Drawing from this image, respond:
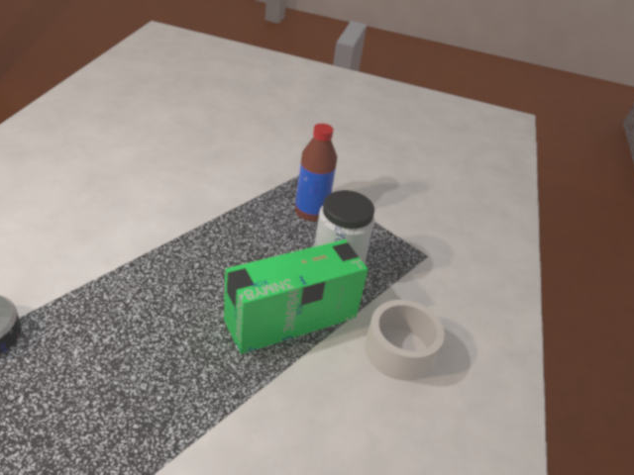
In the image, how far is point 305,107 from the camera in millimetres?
1241

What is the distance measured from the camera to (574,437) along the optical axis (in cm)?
151.3

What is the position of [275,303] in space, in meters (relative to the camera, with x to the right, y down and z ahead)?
(-0.049, 0.079, 0.707)

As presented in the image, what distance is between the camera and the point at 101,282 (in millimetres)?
806

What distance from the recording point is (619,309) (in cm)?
190.3

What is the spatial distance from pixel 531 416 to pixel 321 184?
17.45 inches

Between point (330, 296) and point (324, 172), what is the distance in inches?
8.98

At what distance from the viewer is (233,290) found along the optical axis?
70.7 centimetres

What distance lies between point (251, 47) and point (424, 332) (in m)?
0.924

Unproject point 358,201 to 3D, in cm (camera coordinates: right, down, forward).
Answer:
(5.7, -5.0, 80.8)

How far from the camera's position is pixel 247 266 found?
725 millimetres

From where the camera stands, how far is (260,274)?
717mm

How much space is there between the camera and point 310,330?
0.778 m

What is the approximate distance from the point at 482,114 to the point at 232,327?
0.847 m

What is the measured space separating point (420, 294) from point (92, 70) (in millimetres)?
849

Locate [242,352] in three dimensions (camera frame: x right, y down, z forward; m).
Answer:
(-0.094, 0.145, 0.741)

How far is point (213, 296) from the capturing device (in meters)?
0.811

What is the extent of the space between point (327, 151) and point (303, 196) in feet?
0.291
